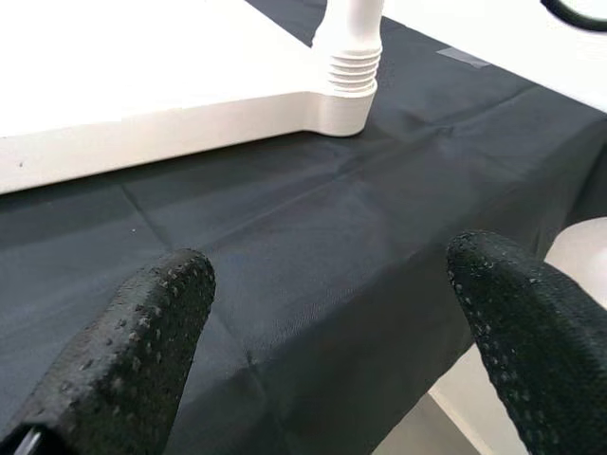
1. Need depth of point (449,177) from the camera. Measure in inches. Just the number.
11.5
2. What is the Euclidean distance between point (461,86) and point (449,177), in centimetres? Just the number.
18.3
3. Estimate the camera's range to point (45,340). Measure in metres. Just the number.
0.168
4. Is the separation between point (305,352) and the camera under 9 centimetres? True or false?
false
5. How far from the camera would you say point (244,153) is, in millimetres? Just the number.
289
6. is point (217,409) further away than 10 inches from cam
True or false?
false
